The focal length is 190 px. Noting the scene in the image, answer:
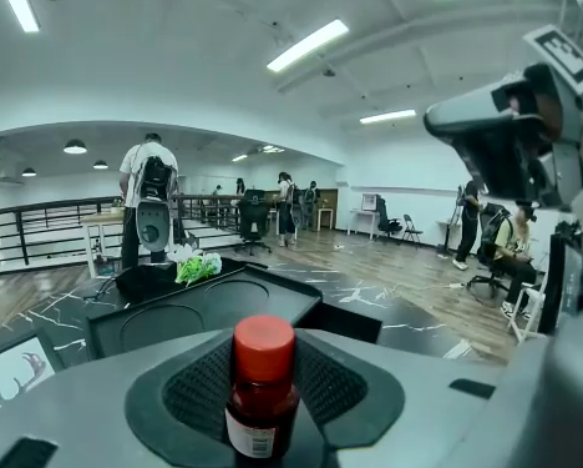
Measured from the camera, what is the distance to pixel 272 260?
9.490 ft

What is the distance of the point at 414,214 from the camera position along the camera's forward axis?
183.76 inches

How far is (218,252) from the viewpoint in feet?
9.916

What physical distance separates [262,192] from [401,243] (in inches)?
157.83

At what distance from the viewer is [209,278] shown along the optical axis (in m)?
0.412

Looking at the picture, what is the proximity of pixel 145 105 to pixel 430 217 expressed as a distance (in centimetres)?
635.1

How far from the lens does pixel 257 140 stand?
11.505 feet

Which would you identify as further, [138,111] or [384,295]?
[138,111]

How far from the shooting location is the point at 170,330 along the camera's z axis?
0.143m

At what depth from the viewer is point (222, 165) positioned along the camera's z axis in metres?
5.122

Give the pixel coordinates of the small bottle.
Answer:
[260,397]

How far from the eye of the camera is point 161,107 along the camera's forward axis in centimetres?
217.0

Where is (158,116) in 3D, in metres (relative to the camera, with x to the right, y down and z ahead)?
(-1.958, -1.851, 2.176)

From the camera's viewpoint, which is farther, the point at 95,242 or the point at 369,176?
the point at 369,176

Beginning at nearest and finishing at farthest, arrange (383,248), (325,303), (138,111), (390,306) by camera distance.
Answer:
(325,303), (390,306), (138,111), (383,248)

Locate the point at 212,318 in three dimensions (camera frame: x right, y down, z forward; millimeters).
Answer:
(-81, 89, 173)

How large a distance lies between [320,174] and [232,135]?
3935 millimetres

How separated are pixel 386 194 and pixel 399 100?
2435 mm
